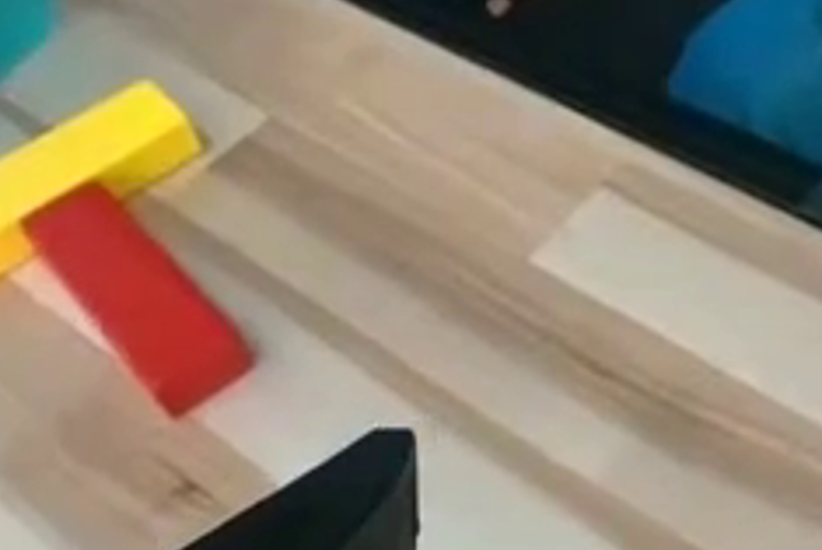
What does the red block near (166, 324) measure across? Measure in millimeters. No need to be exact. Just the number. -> 24
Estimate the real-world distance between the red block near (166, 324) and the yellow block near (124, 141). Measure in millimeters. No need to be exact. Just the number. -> 71
